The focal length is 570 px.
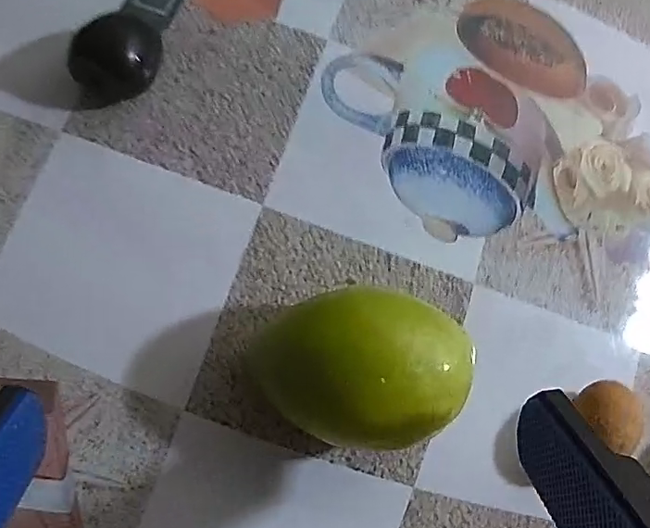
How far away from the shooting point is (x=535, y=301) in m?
0.167

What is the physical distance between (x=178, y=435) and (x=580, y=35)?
19.9 cm

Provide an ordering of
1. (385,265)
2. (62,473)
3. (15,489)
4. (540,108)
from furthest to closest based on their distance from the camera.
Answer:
(540,108)
(385,265)
(62,473)
(15,489)

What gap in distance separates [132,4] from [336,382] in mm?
139

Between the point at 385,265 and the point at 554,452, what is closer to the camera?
the point at 554,452

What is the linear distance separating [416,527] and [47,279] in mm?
124

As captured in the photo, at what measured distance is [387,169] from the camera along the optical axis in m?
0.169

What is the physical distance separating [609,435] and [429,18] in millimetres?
147

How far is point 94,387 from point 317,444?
61 millimetres

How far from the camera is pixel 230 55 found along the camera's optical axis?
0.557 ft

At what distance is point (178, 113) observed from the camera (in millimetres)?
163

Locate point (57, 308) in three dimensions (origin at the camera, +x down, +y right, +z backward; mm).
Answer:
(13, -73, -144)

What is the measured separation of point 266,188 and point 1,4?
11.9 centimetres

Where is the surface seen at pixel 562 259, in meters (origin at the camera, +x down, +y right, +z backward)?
(0.000, 0.076, -0.172)

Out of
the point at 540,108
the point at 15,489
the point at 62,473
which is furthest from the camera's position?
the point at 540,108

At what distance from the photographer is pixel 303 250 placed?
15.9 centimetres

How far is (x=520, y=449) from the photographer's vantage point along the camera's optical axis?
11.1 cm

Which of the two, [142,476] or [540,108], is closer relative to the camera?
[142,476]

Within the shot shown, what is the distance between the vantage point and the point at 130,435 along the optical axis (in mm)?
140

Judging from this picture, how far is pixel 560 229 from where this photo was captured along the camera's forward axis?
17.4cm

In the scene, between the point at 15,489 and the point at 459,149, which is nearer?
the point at 15,489

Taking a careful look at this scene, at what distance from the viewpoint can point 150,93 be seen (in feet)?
0.535

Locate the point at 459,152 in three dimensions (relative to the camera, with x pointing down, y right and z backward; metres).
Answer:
(-0.034, 0.043, -0.173)
